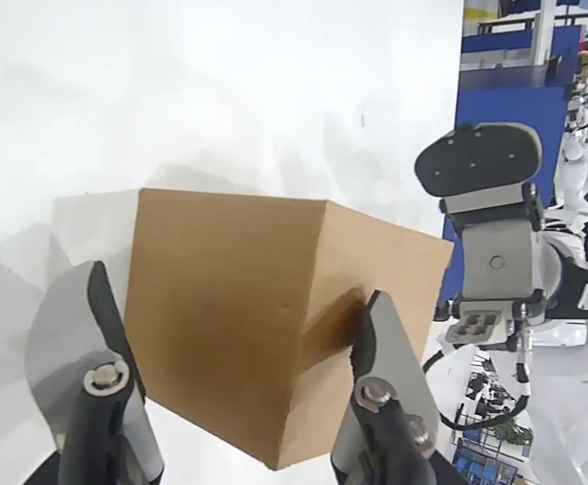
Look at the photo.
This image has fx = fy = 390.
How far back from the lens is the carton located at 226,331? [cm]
It's roughly 12.2 centimetres from the lens.
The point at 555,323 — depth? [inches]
Depth: 13.5 inches.
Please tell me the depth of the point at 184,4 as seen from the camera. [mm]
Maybe 161 millimetres.
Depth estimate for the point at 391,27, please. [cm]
It's roughly 34.2 centimetres from the lens.
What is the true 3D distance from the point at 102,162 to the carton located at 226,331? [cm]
Roughly 7.6 centimetres.
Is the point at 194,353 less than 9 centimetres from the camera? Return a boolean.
false
